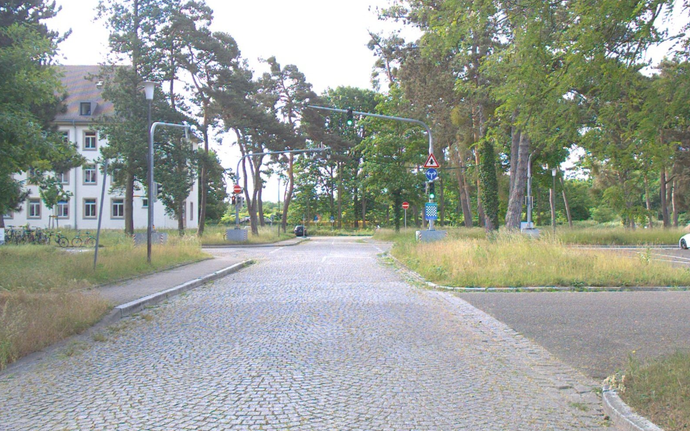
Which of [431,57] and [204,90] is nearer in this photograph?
[431,57]

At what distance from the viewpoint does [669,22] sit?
4890 mm

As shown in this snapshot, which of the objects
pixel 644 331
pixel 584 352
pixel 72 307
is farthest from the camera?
pixel 72 307

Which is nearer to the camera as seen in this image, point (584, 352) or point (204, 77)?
point (584, 352)

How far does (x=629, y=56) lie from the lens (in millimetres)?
7978

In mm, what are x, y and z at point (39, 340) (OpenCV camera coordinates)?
(-3928, 1538, 9112)

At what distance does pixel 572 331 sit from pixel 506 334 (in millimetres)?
926

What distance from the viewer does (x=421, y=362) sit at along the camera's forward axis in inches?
310

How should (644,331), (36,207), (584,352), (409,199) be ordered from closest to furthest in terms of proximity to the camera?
(584,352), (644,331), (409,199), (36,207)

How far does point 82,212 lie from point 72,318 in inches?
2765

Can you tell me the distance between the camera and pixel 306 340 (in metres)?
9.10

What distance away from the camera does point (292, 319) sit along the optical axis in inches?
438

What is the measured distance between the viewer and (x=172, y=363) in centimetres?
780

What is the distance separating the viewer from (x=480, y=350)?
28.9 ft

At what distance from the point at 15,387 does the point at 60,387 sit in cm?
47

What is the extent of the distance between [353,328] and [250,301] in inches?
167

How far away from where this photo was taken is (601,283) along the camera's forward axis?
16.9 meters

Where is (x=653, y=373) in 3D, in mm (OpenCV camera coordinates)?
(2842, 1386, 6436)

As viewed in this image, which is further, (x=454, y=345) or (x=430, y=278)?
(x=430, y=278)

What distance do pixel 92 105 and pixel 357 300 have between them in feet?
231

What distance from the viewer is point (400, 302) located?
44.9 ft

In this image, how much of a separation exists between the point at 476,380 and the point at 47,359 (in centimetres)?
524

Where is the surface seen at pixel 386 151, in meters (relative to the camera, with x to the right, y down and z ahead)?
(3.80, -5.65, 65.32)
